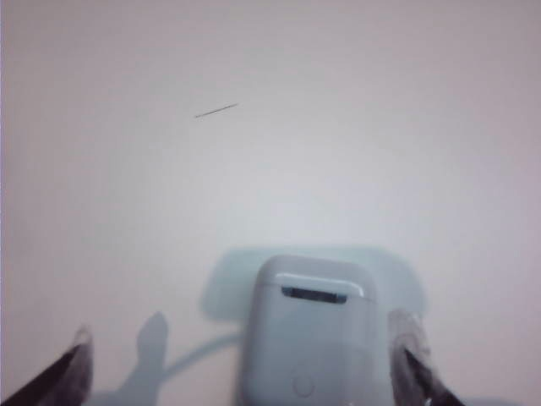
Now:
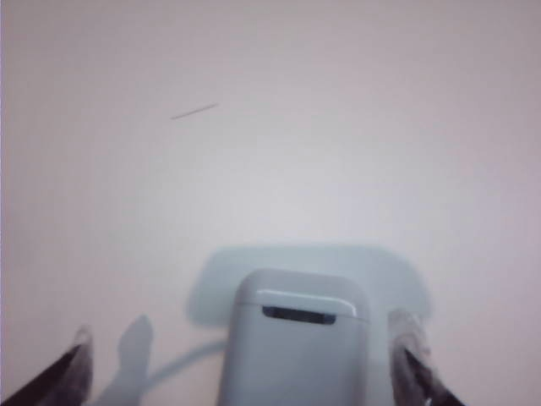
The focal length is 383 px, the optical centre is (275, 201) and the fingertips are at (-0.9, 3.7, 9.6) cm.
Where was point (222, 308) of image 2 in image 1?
[236, 303]
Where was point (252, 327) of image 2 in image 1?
[272, 307]
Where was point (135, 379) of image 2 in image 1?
[153, 372]
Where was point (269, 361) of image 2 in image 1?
[287, 337]
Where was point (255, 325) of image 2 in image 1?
[275, 304]
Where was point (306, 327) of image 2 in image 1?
[320, 306]
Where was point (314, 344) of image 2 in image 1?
[327, 322]
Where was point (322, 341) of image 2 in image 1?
[334, 319]
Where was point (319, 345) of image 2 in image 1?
[332, 322]
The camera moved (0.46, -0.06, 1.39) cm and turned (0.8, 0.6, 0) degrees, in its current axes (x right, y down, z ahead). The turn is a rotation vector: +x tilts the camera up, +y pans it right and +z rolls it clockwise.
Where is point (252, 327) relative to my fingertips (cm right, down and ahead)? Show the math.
In image 1: (272, 307)
Lens distortion: small
With the camera's turn undone = (272, 307) rotated by (-0.8, -0.6, 0) degrees = (268, 313)
Shift in x = 268 − 252 = 16 px
Pixels from centre = 268 − 275 = -7 px
Depth = (focal length × move right − pixels from centre × move ahead) / shift = (383 × 0.46 − (-7) × 1.39) / 16 = (176.18 − (-9.73)) / 16 = 185.91 / 16 = 11.6 cm
Right of the camera = (x − centre x) × depth / focal length = (252 − 275) × 11.6 / 383 = -0.7 cm
Down from the camera = (y − centre y) × depth / focal length = (327 − 201) × 11.6 / 383 = 3.8 cm
Offset = (right, down, depth) − fingertips = (-0.7, 3.8, 11.6) − (-0.9, 3.7, 9.6) = (0.2, 0.1, 2.0) cm
Is that point where the fingertips would close? no
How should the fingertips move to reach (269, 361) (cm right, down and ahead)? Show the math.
In image 1: (287, 337)
Lens distortion: small
With the camera's turn undone = (287, 337) rotated by (-0.8, -0.6, 0) degrees = (283, 343)
Shift in y = 343 − 361 = -18 px
Pixels from centre = 343 − 201 = 142 px
Depth = (focal length × move down − pixels from centre × move ahead) / shift = (383 × (-0.06) − 142 × 1.39) / (-18) = (-22.98 − 197.38) / (-18) = -220.36 / (-18) = 12.2 cm
Right of the camera = (x − centre x) × depth / focal length = (269 − 275) × 12.2 / 383 = -0.2 cm
Down from the camera = (y − centre y) × depth / focal length = (361 − 201) × 12.2 / 383 = 5.1 cm
Offset = (right, down, depth) − fingertips = (-0.2, 5.1, 12.2) − (-0.9, 3.7, 9.6) = (0.7, 1.4, 2.6) cm
Is that point where the fingertips would close? no
